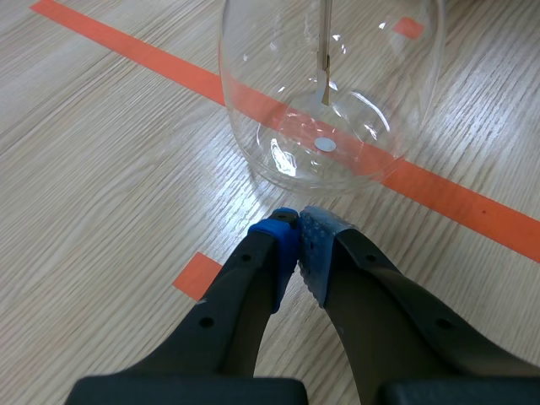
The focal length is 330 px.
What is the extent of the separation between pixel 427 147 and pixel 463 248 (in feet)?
0.19

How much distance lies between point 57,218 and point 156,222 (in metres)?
0.06

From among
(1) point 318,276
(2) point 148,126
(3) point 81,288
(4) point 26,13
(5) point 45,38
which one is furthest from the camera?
(4) point 26,13

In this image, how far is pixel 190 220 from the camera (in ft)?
0.57

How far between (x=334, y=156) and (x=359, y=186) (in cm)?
2.3

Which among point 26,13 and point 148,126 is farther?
point 26,13

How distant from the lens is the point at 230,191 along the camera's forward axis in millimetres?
179

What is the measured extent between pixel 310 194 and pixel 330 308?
2.37 inches

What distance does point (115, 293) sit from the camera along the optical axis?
160 mm

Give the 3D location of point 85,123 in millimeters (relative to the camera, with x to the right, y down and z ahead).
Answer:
(-126, -58, 221)

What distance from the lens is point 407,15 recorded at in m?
0.23

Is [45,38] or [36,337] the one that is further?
[45,38]

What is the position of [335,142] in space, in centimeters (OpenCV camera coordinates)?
(3.5, -3.8, 18.5)

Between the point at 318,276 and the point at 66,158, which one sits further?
the point at 66,158

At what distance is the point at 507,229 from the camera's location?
0.15 m

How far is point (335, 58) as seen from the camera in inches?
8.67

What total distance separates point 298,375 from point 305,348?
1.0cm

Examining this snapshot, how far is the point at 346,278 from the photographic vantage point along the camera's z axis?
117 mm

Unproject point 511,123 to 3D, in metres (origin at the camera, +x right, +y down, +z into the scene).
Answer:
(0.129, -0.046, 0.177)

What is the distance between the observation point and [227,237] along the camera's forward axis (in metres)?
0.17

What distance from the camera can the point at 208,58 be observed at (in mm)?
237

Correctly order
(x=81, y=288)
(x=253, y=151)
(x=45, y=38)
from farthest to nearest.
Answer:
(x=45, y=38) → (x=253, y=151) → (x=81, y=288)

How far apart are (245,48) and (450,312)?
0.22 metres
